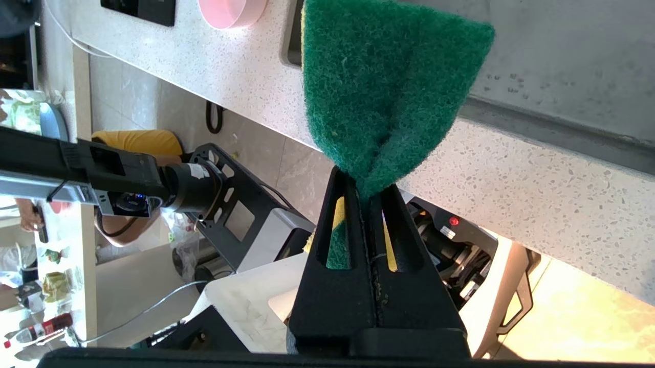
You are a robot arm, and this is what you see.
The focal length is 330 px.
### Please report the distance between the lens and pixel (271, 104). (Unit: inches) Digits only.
19.9

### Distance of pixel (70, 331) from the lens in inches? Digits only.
56.9

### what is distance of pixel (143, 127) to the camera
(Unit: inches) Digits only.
100.3

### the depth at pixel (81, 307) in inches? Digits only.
52.4

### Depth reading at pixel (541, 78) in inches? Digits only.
18.1

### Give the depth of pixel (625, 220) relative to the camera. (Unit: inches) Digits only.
11.1

